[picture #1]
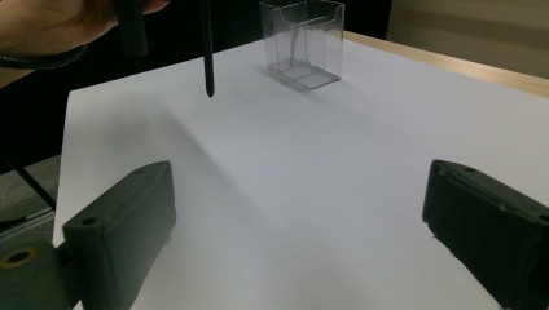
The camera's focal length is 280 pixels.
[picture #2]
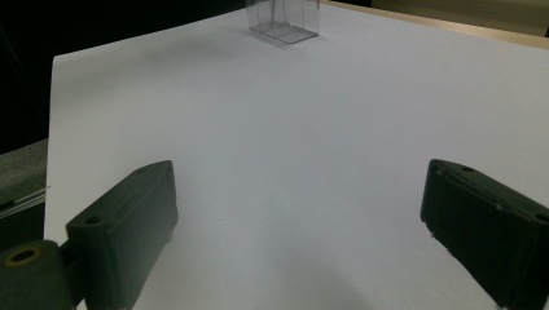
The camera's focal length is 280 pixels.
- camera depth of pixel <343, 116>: 10 in
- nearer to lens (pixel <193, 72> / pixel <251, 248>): pixel <251, 248>
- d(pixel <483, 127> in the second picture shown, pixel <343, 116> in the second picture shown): 4 in
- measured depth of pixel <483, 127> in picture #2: 9 in
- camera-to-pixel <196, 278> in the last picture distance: 6 in
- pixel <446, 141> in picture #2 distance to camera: 8 in
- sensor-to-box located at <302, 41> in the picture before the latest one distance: 14 in
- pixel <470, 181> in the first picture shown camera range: 3 in
